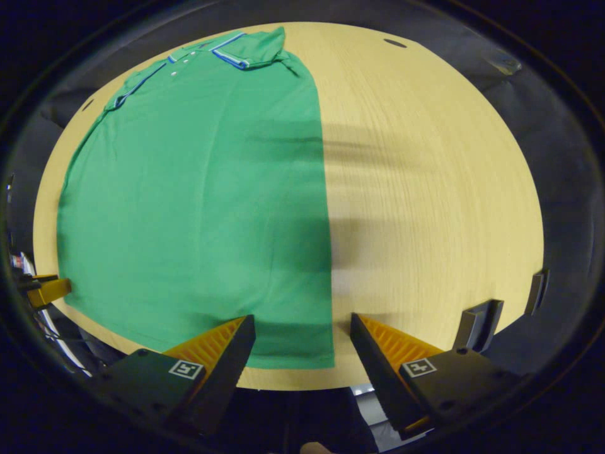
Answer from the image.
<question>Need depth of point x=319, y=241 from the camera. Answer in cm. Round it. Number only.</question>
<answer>14</answer>
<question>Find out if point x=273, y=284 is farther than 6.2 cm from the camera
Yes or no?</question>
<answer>yes</answer>
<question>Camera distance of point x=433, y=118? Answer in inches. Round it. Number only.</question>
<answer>6</answer>
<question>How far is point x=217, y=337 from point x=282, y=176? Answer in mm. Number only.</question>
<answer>131</answer>
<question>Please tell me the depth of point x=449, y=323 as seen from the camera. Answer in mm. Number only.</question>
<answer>128</answer>
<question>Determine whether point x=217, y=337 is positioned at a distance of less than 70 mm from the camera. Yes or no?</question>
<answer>no</answer>
